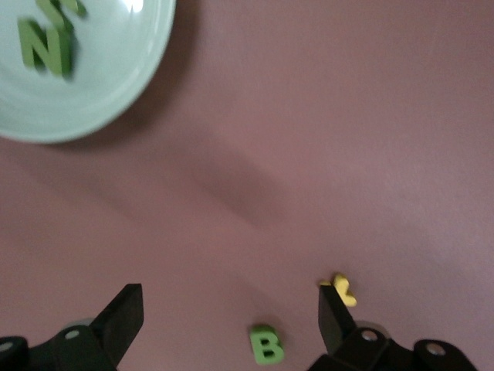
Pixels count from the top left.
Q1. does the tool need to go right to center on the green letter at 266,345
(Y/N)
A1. Y.

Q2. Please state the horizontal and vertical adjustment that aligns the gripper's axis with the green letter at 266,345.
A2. 0.025 m right, 0.076 m down.

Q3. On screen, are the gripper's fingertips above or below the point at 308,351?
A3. Above.

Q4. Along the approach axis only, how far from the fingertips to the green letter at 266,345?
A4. 0.078 m.

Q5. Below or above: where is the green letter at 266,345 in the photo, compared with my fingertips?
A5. Below.

